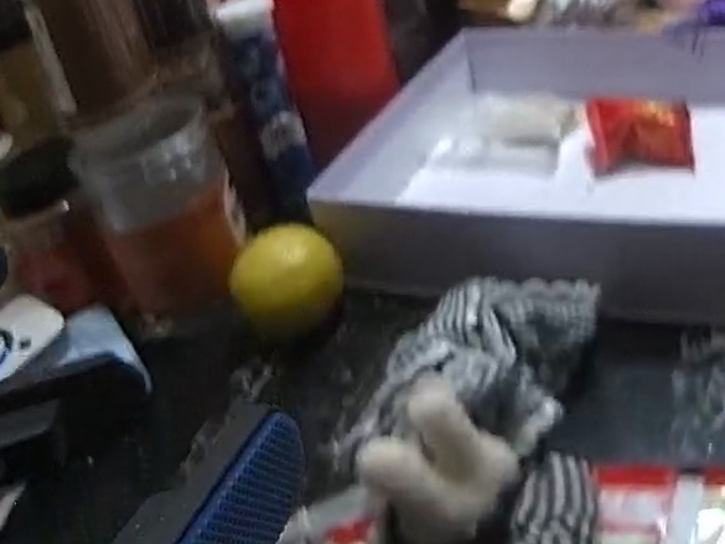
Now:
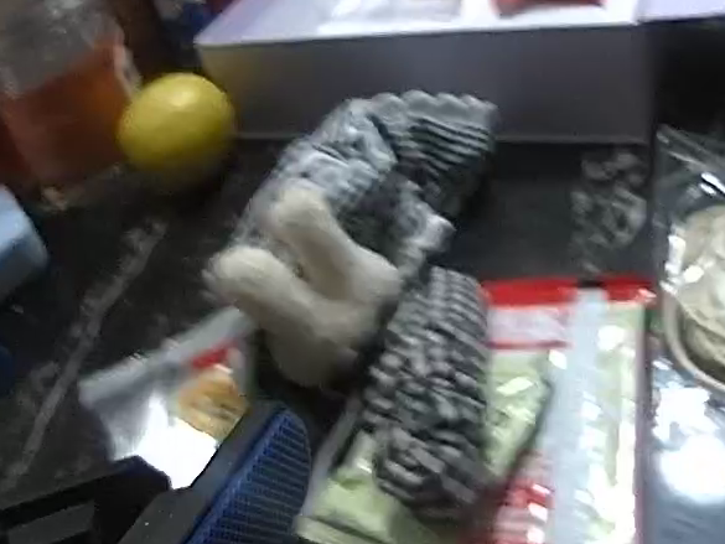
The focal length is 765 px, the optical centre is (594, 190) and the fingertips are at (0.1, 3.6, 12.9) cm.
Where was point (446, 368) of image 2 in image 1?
out of view
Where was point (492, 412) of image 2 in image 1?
out of view
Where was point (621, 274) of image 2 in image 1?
[718, 462]
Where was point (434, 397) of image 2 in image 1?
out of view
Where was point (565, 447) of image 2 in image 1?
out of view
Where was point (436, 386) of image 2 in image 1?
out of view
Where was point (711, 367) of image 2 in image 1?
out of view
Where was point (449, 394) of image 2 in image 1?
out of view
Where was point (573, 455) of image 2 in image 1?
out of view
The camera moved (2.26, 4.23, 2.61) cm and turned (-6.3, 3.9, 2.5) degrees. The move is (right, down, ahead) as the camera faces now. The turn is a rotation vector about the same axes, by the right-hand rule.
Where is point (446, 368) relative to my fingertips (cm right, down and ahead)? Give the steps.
Match in image 1: out of view, so can't triangulate
Estimated depth ≈ 19.7 cm
Right of the camera = (x - centre x) · depth / focal length = (446 - 594) · 19.7 / 765 = -3.8 cm
Down from the camera = (y - centre y) · depth / focal length = (368 - 190) · 19.7 / 765 = 4.6 cm
From the fingertips = (right, down, depth) - fingertips = (-3.8, 4.6, 19.7) - (0.1, 3.6, 12.9) = (-3.9, 1.0, 6.8) cm
Between the fingers? no
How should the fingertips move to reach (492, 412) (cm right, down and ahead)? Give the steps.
Match in image 1: out of view, so can't triangulate
Estimated depth ≈ 21.1 cm
Right of the camera ≈ -2.9 cm
Down from the camera ≈ 6.3 cm
From the fingertips = (right, down, depth) - fingertips = (-2.9, 6.3, 21.1) - (0.1, 3.6, 12.9) = (-3.0, 2.7, 8.2) cm
Between the fingers? no
